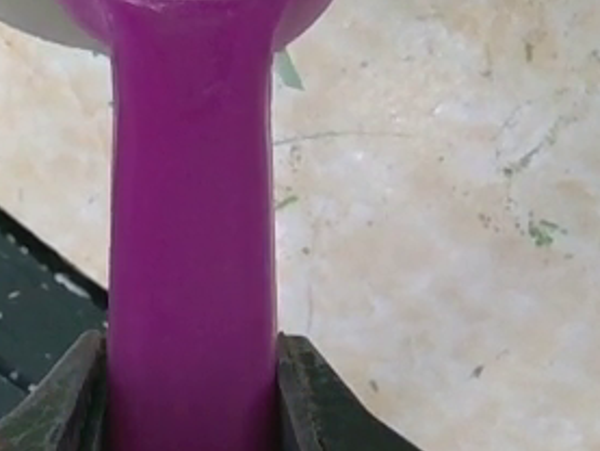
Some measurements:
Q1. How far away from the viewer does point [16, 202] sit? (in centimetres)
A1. approximately 41.4 cm

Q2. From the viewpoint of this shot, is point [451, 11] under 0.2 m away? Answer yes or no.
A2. no

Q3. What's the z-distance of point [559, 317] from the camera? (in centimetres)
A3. approximately 44.0 cm

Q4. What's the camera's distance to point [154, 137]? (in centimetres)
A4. approximately 12.6 cm

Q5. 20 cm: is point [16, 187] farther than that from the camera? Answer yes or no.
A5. yes

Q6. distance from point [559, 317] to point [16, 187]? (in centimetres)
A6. approximately 25.4 cm

